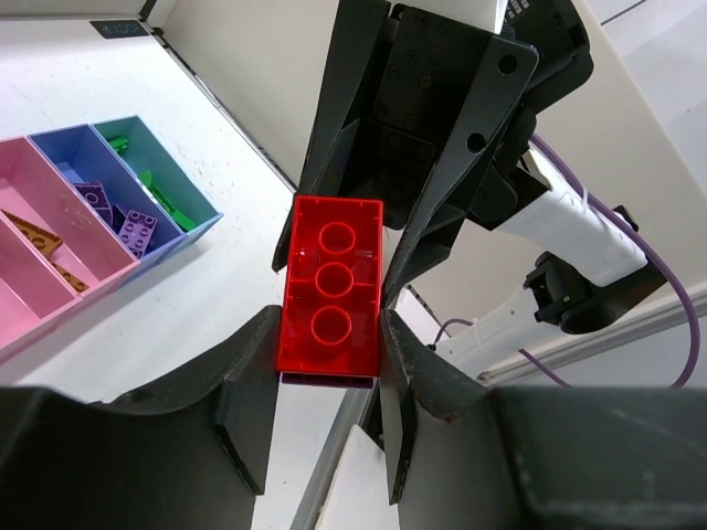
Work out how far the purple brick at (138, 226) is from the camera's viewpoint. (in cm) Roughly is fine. 50
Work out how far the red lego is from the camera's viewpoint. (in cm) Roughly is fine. 14
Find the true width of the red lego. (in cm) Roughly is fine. 3
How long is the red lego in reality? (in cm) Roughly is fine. 6
